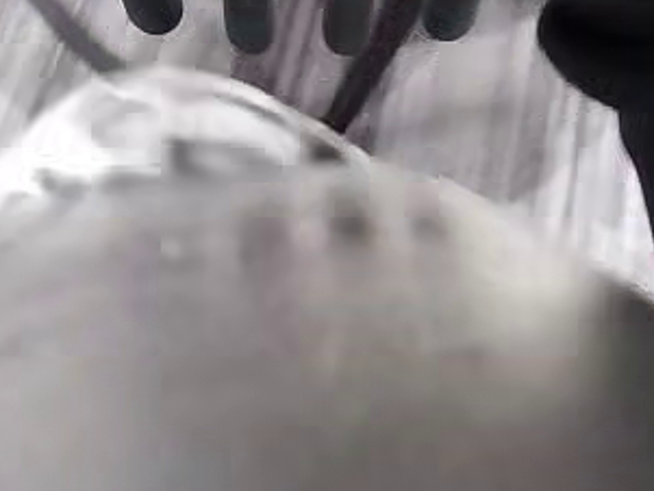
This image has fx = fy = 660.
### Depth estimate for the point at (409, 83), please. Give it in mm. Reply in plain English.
Somewhere near 658 mm.

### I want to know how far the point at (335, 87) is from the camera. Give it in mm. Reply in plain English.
647 mm, roughly.

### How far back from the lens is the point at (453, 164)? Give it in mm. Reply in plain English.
Estimated at 652 mm.

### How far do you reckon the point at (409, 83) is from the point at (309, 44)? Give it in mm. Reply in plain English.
My estimate is 109 mm.

